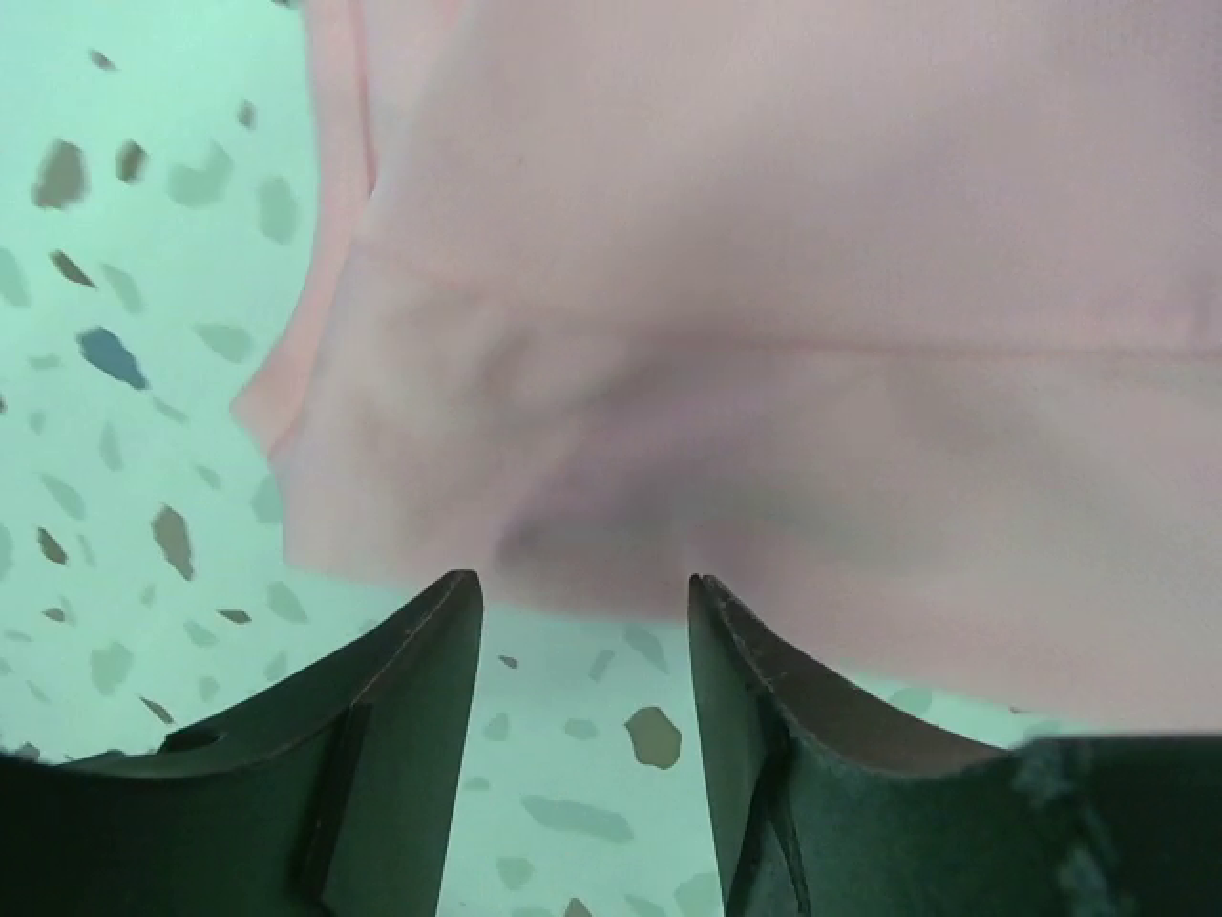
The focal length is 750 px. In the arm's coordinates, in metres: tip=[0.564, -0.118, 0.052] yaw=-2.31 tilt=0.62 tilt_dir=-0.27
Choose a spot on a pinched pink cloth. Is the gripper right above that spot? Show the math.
Pinched pink cloth: pixel (816, 304)
Going straight down, the gripper lands at: (619, 540)
Gap right in the image ≈ 0.039 m
Gap up in the image ≈ 0.055 m
Image right, in the arm's axes = (cos(yaw), sin(yaw)) = (cos(-2.31), sin(-2.31)) = (-0.674, -0.739)
Image up, in the arm's axes = (-sin(yaw), cos(yaw)) = (0.739, -0.674)
Move = gap right × image right + gap up × image up = 0.039 × (-0.674, -0.739) + 0.055 × (0.739, -0.674) = (0.014, -0.066) m
Target = tip + move = (0.564, -0.118) + (0.014, -0.066) = (0.578, -0.184) m
Length of the move = √(0.014² + (-0.066)²) = 0.067 m
Lined up (within 0.02 m)? 0.067 ≥ 0.02, so no
